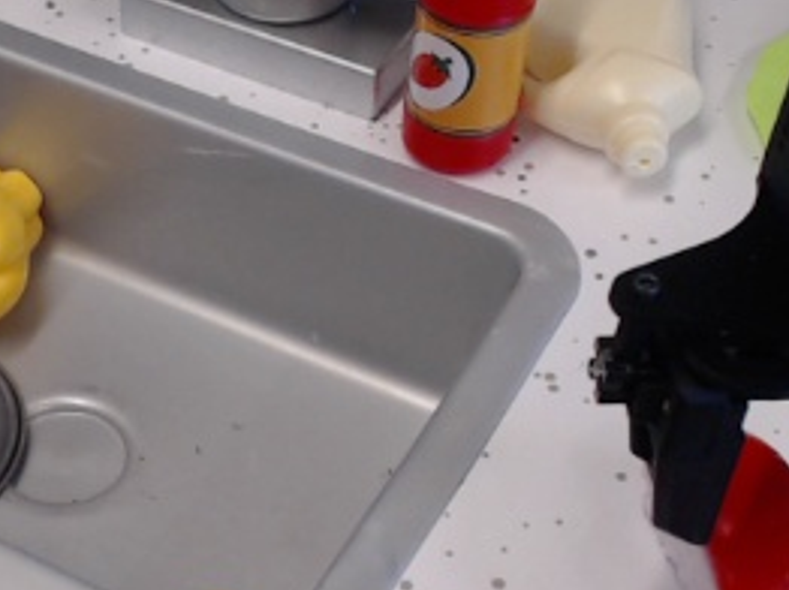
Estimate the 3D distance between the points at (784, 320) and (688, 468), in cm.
3.7
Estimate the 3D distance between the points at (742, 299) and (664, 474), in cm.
4.1
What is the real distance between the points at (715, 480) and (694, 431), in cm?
1.8
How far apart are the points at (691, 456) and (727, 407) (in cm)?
1.5
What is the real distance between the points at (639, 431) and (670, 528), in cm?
2.3
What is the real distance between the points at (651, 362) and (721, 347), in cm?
1.4
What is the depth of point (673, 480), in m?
0.362
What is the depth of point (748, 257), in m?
0.350
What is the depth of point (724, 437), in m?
0.353
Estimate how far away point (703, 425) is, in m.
0.350
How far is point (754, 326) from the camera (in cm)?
33.8
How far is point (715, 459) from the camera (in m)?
0.358
